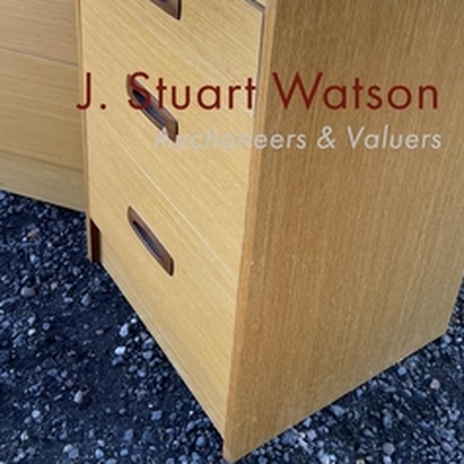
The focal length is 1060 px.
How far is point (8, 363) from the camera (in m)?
1.440
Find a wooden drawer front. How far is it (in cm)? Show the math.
Location: (161, 292)
Opposite edges: (87, 128), (224, 417)
Span in pixels = √((224 - 87)² + (417 - 128)²) = 320 px
Physical span ≈ 41.1 cm
Distance from the camera = focal length · physical span / span in pixels = 1060 · 41.1 / 320 = 136.1 cm
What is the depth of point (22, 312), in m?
1.516
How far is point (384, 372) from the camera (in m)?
1.468
